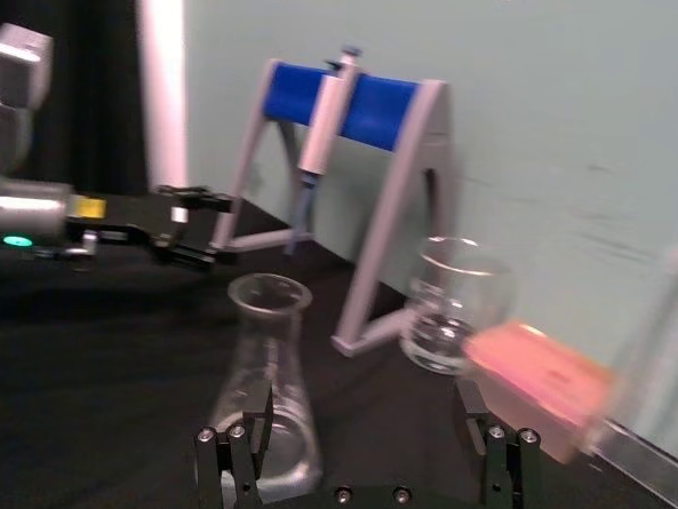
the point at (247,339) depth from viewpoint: 265 mm.
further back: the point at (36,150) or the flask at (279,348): The point at (36,150).
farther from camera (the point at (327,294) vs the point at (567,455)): The point at (327,294).
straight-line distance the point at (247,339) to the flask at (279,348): 19 mm.
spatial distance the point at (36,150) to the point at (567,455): 1047 mm.
